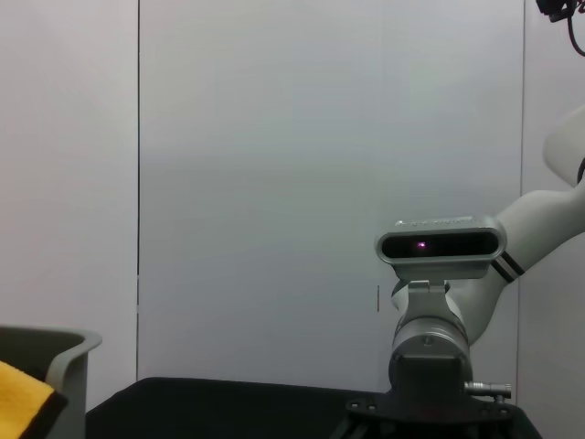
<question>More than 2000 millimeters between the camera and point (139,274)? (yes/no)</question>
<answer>no</answer>
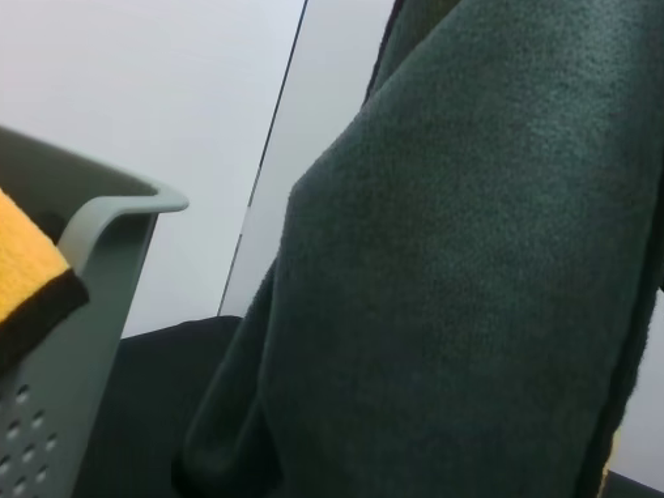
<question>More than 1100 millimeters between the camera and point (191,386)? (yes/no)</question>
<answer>no</answer>
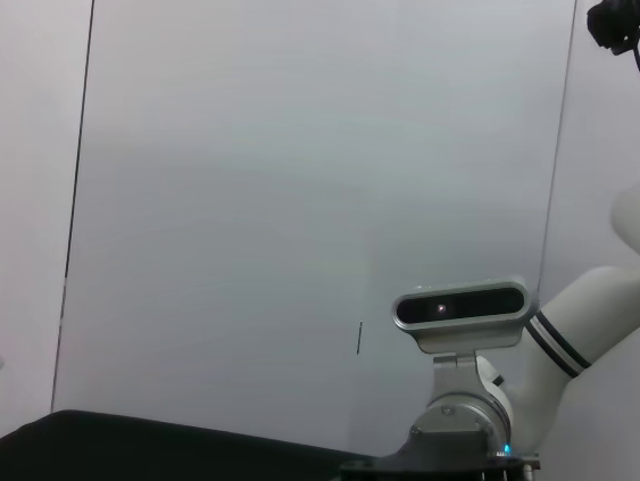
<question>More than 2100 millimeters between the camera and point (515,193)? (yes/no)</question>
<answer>no</answer>
